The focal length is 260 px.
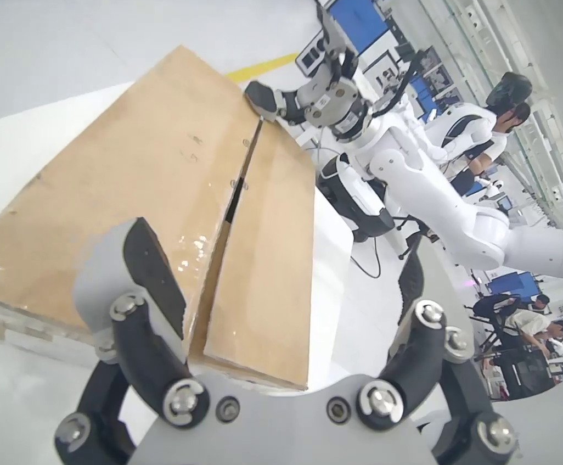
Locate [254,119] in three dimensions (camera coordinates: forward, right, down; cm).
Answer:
(32.2, -3.4, -14.1)

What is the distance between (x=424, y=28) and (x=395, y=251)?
4.843 metres

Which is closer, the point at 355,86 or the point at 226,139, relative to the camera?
the point at 226,139

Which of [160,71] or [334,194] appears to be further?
[334,194]

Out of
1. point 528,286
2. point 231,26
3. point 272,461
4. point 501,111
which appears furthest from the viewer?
point 528,286

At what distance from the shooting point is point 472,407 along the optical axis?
67mm

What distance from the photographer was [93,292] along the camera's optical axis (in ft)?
0.250

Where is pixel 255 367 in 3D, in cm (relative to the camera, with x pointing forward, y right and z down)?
(19.5, -1.9, 10.0)

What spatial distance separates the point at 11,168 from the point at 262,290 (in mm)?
297

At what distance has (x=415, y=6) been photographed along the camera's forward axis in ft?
15.006

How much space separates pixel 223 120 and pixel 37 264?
211 millimetres

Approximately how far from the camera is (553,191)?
468.7 centimetres

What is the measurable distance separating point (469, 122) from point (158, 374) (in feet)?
6.486

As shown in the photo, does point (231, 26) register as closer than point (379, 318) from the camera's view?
No

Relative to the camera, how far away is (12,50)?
88.3 centimetres

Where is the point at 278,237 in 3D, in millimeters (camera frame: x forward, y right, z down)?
(266, -2, 5)

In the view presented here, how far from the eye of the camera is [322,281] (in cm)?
58.4

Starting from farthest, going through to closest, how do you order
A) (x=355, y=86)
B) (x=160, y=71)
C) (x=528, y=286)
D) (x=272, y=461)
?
(x=528, y=286) → (x=355, y=86) → (x=160, y=71) → (x=272, y=461)

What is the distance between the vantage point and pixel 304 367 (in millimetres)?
231

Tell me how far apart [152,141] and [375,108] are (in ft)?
0.955

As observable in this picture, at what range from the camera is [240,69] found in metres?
2.061

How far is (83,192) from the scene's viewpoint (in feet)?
0.510

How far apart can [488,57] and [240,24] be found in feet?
16.100
